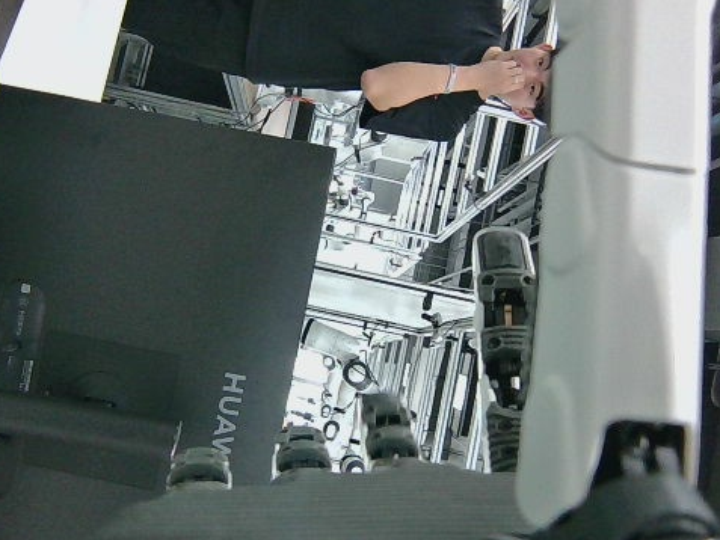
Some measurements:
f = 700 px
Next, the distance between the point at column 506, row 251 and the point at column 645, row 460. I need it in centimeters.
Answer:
About 13.1 centimeters
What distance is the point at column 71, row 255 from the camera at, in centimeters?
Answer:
About 61.6 centimeters
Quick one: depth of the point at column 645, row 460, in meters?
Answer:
About 0.069 meters
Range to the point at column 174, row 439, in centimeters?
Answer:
About 54.4 centimeters
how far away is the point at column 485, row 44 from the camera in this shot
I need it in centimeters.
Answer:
About 192.1 centimeters
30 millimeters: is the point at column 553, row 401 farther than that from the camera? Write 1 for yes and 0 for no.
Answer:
1
